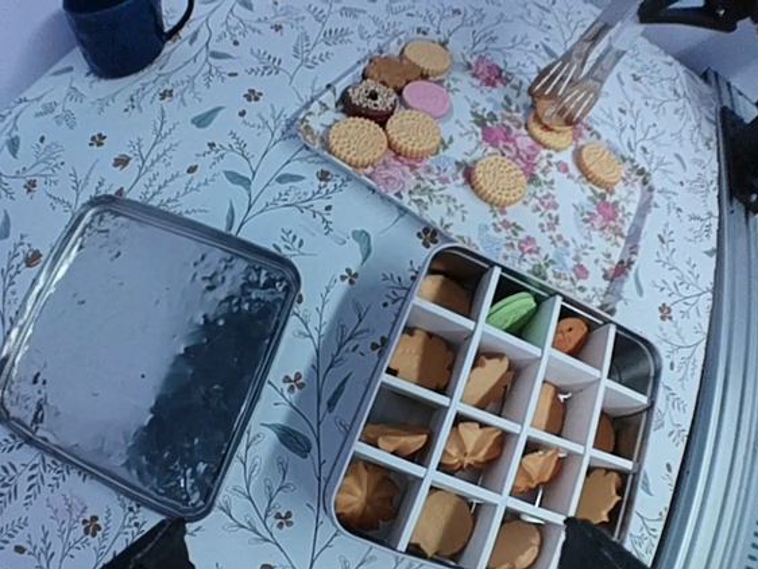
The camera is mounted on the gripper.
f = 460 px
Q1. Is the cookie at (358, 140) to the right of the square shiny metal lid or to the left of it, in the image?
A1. right

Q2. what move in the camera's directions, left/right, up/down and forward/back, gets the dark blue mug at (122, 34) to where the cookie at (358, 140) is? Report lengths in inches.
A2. right by 8.1; down by 4.2; forward by 1.4

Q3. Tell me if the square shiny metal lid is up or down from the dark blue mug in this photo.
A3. down

